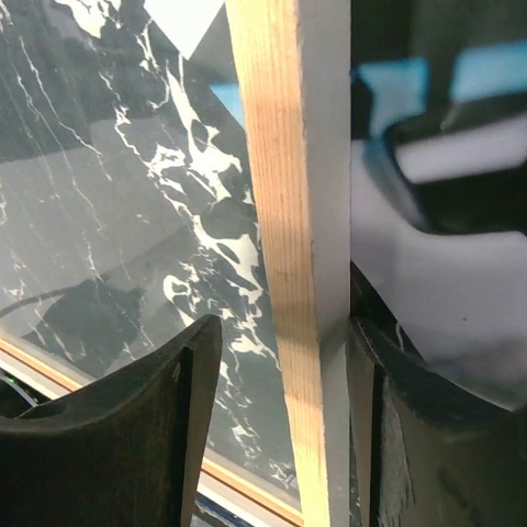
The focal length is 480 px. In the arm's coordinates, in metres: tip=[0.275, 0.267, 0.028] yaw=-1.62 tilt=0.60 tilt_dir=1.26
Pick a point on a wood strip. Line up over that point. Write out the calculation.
Wood strip: pixel (289, 33)
Spot straight below the gripper: (279, 324)
Gap right in the picture ≈ 0.006 m
Gap up in the picture ≈ 0.086 m
Picture right, in the arm's axes = (cos(yaw), sin(yaw)) = (cos(-1.62), sin(-1.62)) = (-0.049, -0.999)
Picture up, in the arm's axes = (-sin(yaw), cos(yaw)) = (0.999, -0.049)
Move = gap right × picture right + gap up × picture up = 0.006 × (-0.049, -0.999) + 0.086 × (0.999, -0.049) = (0.086, -0.010) m
Target = tip + move = (0.275, 0.267) + (0.086, -0.010) = (0.361, 0.257) m
Distance to move = √(0.086² + (-0.010)²) = 0.087 m
Already lined up (within 0.02 m)? 0.087 ≥ 0.02, so no
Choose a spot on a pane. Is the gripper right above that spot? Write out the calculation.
Pane: pixel (46, 109)
Spot straight below the gripper: (279, 324)
Gap right in the picture ≈ -0.109 m
Gap up in the picture ≈ 0.041 m
Picture right, in the arm's axes = (cos(yaw), sin(yaw)) = (cos(-1.62), sin(-1.62)) = (-0.049, -0.999)
Picture up, in the arm's axes = (-sin(yaw), cos(yaw)) = (0.999, -0.049)
Move = gap right × picture right + gap up × picture up = -0.109 × (-0.049, -0.999) + 0.041 × (0.999, -0.049) = (0.046, 0.107) m
Target = tip + move = (0.275, 0.267) + (0.046, 0.107) = (0.321, 0.374) m
Distance to move = √(0.046² + 0.107²) = 0.116 m
Lined up (within 0.02 m)? 0.116 ≥ 0.02, so no
